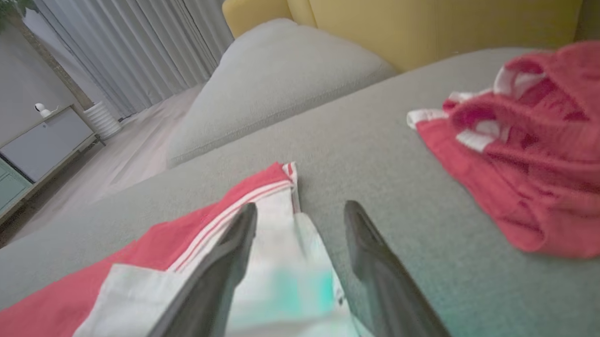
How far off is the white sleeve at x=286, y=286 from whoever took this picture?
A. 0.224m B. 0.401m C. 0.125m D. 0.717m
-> C
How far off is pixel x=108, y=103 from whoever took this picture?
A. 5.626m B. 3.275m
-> B
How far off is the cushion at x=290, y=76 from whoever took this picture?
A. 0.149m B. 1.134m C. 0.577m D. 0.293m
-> C
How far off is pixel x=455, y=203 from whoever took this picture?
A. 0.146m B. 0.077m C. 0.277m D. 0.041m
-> A
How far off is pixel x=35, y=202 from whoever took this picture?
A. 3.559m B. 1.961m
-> B
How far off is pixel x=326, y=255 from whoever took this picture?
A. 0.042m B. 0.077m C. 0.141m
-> C
